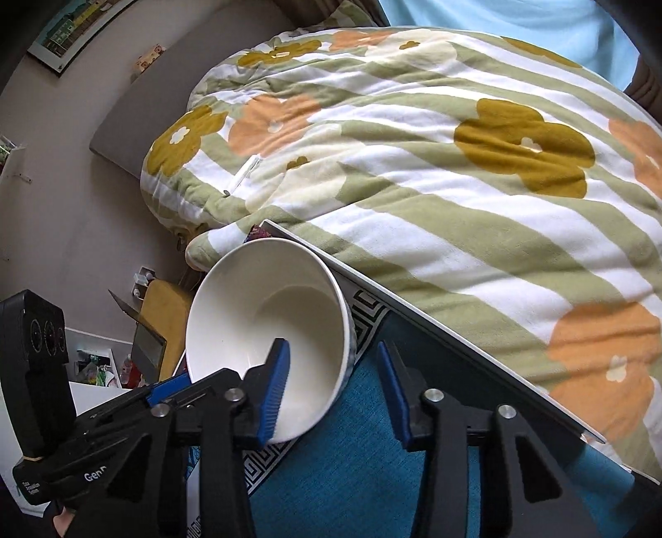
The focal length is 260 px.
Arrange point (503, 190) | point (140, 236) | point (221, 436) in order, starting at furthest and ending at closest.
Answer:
point (140, 236), point (503, 190), point (221, 436)

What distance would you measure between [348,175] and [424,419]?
0.408 meters

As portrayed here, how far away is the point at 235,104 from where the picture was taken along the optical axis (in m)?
0.594

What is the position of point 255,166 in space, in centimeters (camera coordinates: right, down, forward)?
(-18.5, -28.3, 55.2)

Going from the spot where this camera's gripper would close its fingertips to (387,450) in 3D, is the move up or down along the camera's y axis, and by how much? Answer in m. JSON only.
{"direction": "down", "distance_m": 0.066}

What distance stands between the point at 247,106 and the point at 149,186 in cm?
40.8

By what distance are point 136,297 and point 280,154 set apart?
110.2 centimetres

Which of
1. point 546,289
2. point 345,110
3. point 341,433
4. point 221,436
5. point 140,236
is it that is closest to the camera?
point 221,436

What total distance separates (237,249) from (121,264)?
3.997ft

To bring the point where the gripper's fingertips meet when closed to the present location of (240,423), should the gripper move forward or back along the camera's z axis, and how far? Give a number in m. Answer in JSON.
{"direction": "back", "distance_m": 0.061}

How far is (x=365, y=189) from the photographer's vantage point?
39.5 cm

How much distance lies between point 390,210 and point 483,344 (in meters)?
0.230

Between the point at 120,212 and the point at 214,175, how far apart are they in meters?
0.674

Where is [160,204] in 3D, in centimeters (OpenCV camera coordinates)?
(-53.6, -24.6, 63.5)

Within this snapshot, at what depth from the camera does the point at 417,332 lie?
13.9 cm

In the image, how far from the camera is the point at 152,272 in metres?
1.056

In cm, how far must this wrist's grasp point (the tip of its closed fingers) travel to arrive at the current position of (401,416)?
6.0

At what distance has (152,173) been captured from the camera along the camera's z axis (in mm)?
605

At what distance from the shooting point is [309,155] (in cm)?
47.1

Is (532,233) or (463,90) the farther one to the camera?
(463,90)

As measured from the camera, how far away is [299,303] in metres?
0.171

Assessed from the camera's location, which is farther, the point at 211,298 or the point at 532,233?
the point at 532,233

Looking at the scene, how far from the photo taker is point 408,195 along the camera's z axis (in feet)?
1.190

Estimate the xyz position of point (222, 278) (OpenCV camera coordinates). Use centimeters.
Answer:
(-7.2, -0.3, 15.7)

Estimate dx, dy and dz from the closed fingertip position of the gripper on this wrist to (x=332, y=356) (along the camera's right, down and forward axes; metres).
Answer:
(0.000, 0.009, 0.022)

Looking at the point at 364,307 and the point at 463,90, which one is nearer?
the point at 364,307

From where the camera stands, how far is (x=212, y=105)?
0.612 meters
